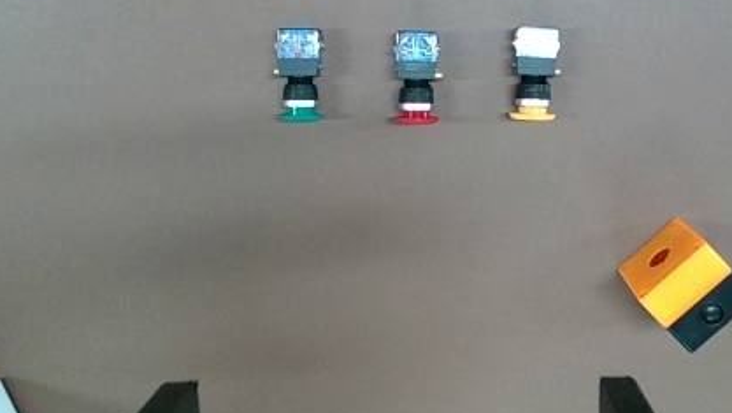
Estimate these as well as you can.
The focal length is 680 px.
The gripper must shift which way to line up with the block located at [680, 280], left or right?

right

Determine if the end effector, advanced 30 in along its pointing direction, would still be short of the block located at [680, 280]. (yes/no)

no

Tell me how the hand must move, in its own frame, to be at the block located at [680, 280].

right: 8.0 in; down: 3.7 in; forward: 14.5 in

